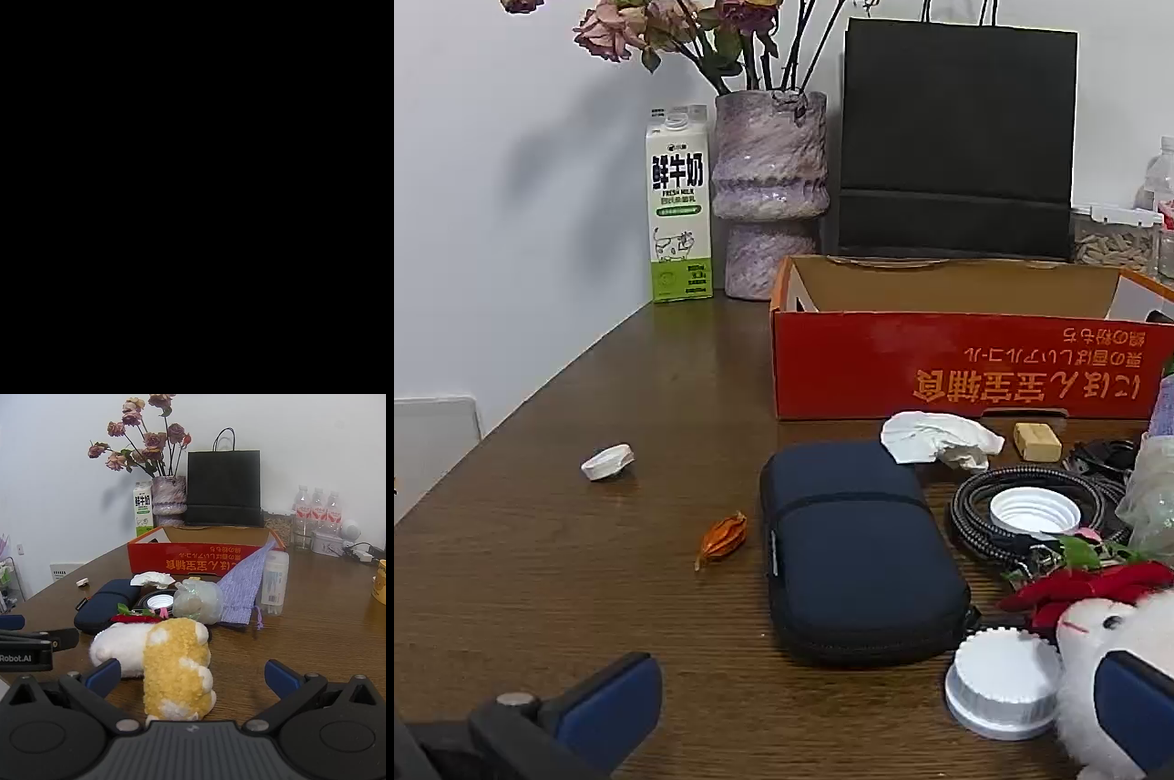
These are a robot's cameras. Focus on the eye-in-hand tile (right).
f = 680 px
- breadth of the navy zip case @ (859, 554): 0.07 m
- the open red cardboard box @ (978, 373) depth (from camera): 0.42 m
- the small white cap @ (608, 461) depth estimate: 0.35 m
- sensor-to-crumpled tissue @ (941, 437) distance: 0.33 m
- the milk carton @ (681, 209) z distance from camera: 0.71 m
